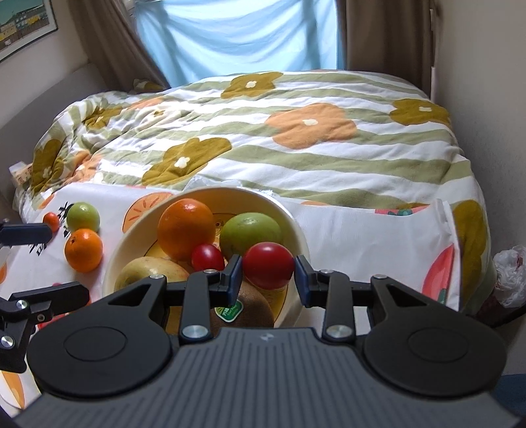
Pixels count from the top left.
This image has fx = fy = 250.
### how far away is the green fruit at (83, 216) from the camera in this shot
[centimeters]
Depth: 26.9 cm.

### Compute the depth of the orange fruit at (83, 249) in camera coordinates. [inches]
Close to 9.2 in.

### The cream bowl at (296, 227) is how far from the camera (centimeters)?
Approximately 21.0 cm.

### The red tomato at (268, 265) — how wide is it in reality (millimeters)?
Roughly 29 mm.

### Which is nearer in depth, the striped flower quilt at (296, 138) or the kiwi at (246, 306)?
Going with the kiwi.

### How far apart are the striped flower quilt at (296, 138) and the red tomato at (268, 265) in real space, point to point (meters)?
The distance is about 0.606 m.

